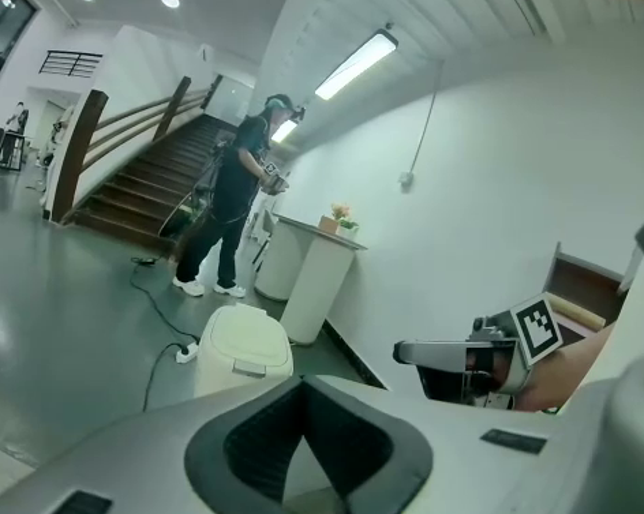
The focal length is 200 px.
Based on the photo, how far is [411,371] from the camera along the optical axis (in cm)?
100.5

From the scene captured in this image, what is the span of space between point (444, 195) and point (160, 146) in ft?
13.329

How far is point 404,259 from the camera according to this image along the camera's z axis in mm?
1322

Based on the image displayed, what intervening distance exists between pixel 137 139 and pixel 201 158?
1.153m

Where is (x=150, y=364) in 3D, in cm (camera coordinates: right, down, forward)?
(-70.0, 43.6, 61.7)

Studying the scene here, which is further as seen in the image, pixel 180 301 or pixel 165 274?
pixel 165 274

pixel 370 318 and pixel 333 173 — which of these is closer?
pixel 370 318

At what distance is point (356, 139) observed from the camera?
2.384 m

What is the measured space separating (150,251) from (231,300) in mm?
1038

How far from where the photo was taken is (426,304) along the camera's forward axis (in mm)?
1089

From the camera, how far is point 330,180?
2.616 metres

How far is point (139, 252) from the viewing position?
1501 mm

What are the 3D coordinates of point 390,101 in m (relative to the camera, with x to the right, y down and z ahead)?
(0.784, -1.733, 1.992)

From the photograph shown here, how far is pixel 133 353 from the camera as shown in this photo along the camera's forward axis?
0.611 metres

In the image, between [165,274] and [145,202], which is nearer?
[165,274]

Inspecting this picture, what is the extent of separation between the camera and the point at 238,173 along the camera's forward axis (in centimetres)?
123.2

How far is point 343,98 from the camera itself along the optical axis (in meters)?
2.626

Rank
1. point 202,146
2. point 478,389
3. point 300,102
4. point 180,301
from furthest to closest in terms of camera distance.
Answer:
1. point 202,146
2. point 300,102
3. point 180,301
4. point 478,389

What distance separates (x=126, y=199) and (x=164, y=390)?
7.937 ft

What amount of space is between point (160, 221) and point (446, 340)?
8.996 ft

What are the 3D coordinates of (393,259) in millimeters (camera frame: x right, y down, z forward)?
(496, 15, 1403)

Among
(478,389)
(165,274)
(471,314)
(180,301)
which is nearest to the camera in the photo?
(478,389)

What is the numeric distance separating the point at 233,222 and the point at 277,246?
1.792 feet
